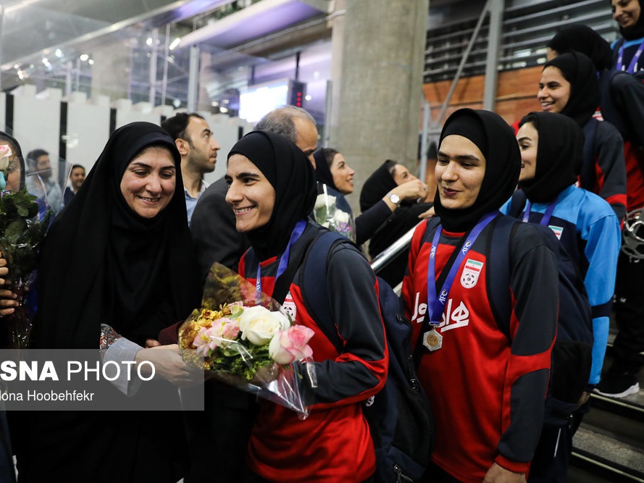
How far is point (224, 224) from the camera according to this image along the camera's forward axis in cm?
210

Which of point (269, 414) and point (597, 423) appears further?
point (597, 423)

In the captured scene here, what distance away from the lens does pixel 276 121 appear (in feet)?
8.90

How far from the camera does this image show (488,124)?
70.3 inches

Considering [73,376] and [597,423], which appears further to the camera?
[597,423]

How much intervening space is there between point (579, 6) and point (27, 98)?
25.1 ft

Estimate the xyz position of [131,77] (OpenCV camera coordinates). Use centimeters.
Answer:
(-258, -222, 746)

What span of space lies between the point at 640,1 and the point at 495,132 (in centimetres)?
265

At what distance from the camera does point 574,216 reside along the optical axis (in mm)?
2219

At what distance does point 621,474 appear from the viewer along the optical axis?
8.72 feet

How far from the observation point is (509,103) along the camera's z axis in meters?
9.21

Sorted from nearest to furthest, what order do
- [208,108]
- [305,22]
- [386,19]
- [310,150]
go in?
[310,150], [386,19], [208,108], [305,22]

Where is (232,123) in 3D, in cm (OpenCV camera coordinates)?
(-127, -169, 790)

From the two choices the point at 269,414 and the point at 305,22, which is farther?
the point at 305,22

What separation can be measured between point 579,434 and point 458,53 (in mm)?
8381

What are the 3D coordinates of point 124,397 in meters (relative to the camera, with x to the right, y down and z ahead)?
(-0.63, 0.49, 1.74)

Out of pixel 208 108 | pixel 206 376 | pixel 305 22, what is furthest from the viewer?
pixel 305 22

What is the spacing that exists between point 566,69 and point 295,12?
10.9 meters

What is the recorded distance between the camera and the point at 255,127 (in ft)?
9.03

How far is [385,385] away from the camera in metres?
1.63

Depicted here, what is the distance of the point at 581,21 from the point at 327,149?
637cm

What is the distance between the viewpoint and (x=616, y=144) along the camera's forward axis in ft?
9.31

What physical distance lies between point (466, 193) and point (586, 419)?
6.85 feet
